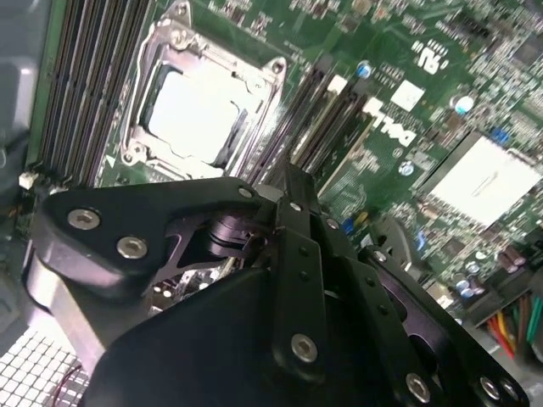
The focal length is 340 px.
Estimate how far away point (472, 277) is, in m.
0.224
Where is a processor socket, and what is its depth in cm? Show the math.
Location: (202, 105)
Edge pixels: (137, 73), (262, 134)
Size in the image = √((262 - 137)² + (134 - 73)²) = 139 px
Actual size ≈ 7.5 cm
Depth = focal length × actual size / size in the image = 340 × 7.5 / 139 = 18.3 cm
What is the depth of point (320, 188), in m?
0.207
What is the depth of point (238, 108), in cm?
18.4
